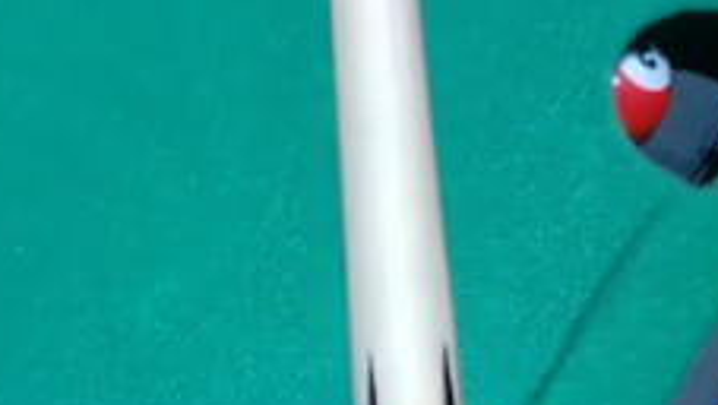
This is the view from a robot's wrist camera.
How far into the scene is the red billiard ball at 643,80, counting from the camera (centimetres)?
30.3 cm
